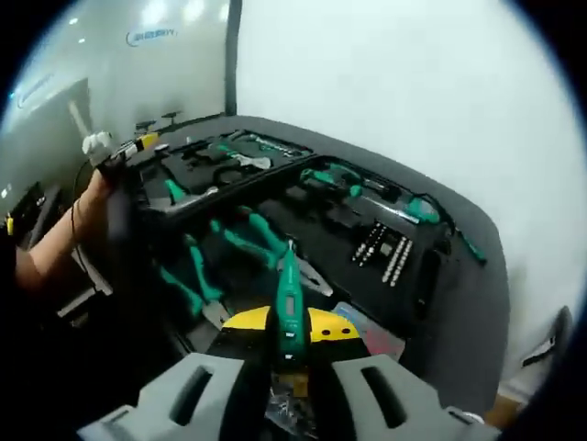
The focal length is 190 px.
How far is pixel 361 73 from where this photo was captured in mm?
423

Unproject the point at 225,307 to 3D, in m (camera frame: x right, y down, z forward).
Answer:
(-0.053, 0.069, 0.139)

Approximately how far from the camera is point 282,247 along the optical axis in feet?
0.62

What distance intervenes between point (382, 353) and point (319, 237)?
0.13 m

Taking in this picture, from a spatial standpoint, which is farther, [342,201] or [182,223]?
[342,201]

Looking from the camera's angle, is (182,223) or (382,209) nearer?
(182,223)

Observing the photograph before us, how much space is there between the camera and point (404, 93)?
37.2 centimetres

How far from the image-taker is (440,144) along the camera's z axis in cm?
37.3

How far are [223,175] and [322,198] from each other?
16.3 cm

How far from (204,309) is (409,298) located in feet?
0.59

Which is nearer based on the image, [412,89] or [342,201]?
[342,201]

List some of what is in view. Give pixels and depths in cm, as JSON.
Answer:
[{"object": "green tester pen", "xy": [289, 308], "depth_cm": 11.2}, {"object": "open toolbox", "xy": [303, 220], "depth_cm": 22.1}]

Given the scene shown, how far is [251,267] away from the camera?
0.17m

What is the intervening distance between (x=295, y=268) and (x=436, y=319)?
0.465ft

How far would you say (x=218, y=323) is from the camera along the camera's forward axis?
0.419 ft

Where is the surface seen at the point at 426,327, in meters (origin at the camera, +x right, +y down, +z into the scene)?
(0.118, 0.093, 0.120)

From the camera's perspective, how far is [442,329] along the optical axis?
11.6 cm

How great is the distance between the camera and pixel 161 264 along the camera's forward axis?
16.1cm
